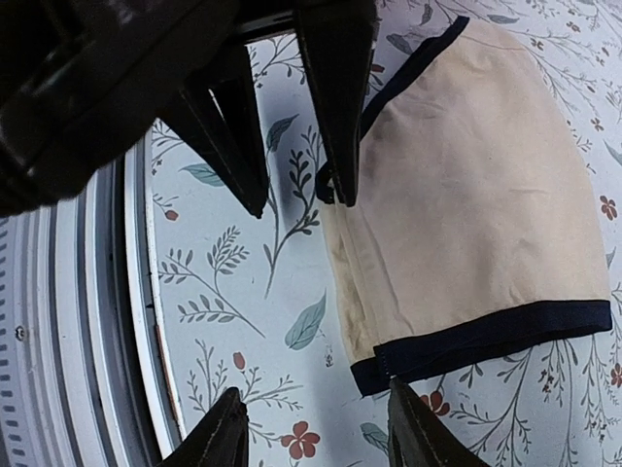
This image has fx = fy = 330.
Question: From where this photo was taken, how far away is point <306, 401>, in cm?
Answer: 14.1 cm, roughly.

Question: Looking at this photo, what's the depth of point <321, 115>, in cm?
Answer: Approximately 10.1 cm.

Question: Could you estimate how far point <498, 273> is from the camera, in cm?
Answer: I'd estimate 14.9 cm.

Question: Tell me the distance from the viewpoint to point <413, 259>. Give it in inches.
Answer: 6.2 in, roughly.

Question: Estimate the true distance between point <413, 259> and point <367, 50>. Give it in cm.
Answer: About 10.4 cm.

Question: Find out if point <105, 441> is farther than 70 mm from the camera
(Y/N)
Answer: Y

